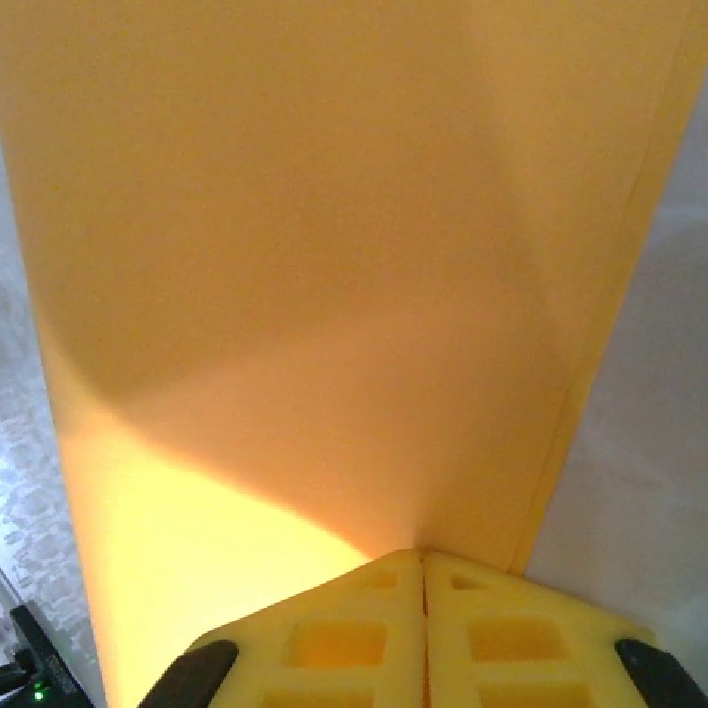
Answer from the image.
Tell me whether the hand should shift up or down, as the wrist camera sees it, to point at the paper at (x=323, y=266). up
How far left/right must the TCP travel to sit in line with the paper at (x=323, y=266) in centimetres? 1.6 centimetres to the left
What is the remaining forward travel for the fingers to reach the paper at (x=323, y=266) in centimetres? approximately 1.4 centimetres
